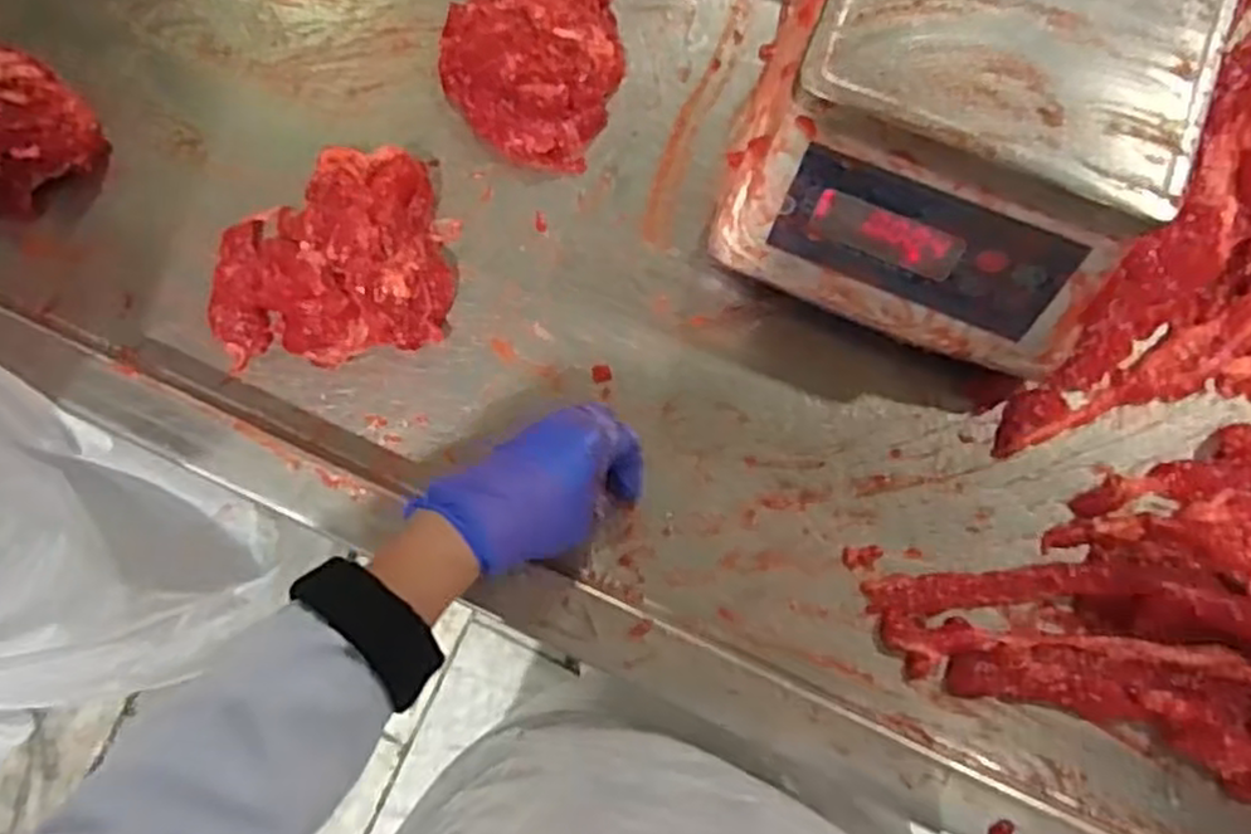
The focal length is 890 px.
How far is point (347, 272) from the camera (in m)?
0.561
